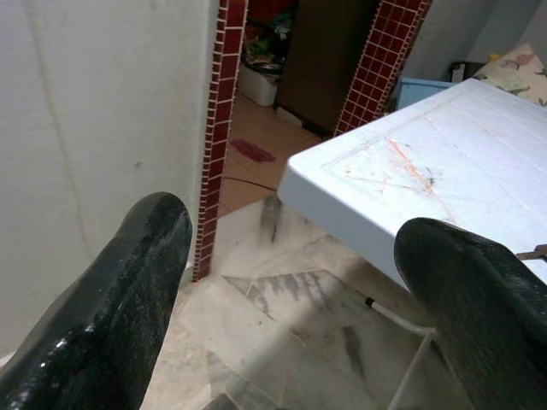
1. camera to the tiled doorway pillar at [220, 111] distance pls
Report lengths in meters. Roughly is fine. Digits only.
0.78
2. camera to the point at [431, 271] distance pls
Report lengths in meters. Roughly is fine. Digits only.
0.09
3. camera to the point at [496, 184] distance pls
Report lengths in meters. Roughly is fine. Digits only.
0.43
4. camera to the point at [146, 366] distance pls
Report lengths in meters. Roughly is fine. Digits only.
0.07
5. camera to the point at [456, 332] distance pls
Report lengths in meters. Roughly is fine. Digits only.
0.08
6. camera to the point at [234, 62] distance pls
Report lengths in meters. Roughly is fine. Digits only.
0.73
